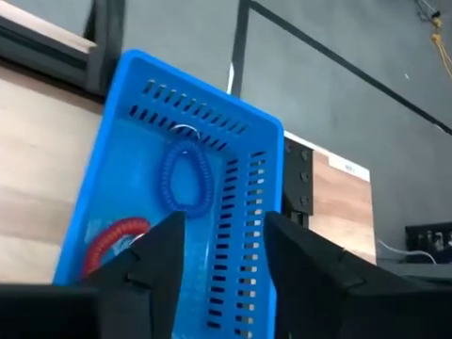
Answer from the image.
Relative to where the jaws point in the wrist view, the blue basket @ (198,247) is 0.07 m down.
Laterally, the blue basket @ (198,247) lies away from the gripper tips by 0.01 m left.
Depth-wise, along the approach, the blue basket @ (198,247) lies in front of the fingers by 0.09 m.
